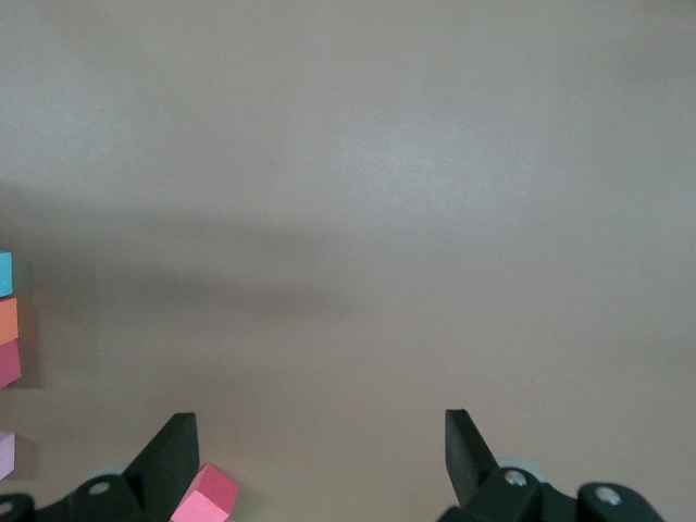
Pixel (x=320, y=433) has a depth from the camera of 62 cm.
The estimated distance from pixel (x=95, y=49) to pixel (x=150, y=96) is 9 cm.
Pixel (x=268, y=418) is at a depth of 62 cm.
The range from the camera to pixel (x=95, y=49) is 53 cm.
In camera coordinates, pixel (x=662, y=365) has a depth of 61 cm.
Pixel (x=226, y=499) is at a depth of 60 cm.
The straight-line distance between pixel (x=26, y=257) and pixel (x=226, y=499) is 44 cm.
